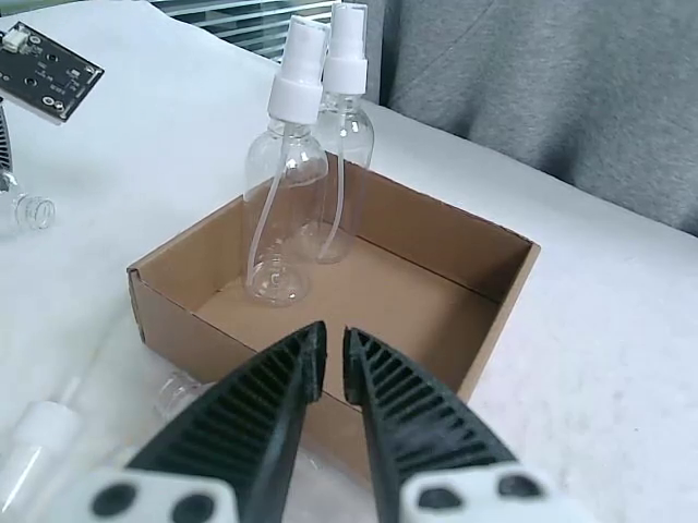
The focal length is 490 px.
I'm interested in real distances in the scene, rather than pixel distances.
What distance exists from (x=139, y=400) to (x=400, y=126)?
361 millimetres

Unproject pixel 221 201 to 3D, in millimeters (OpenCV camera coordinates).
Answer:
(-101, -45, 364)

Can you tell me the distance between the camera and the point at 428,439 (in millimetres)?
90

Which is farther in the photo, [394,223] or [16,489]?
[394,223]

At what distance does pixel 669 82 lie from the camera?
371 millimetres

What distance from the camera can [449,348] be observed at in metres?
0.281

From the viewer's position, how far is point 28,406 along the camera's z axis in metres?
0.216

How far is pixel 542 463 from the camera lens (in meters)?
0.232

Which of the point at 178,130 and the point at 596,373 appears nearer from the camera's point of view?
the point at 596,373

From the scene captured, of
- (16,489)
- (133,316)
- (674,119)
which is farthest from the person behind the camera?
(674,119)

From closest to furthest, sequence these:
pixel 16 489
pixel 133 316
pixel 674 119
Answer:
pixel 16 489 → pixel 133 316 → pixel 674 119

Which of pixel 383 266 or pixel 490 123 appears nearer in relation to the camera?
pixel 383 266

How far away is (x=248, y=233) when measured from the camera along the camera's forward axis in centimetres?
27.4

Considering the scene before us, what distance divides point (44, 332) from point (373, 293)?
6.94 inches

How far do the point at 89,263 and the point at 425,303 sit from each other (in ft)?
0.660

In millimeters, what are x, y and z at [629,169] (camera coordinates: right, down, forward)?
(233, -80, 425)

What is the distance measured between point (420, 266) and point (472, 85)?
0.757ft

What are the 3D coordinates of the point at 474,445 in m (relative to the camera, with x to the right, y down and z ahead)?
(0.021, 0.033, 0.088)

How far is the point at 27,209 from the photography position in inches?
12.05

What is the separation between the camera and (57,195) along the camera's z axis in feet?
1.098

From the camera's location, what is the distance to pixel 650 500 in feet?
0.744

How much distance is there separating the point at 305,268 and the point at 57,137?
245 millimetres

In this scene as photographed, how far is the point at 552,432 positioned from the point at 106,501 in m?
0.227
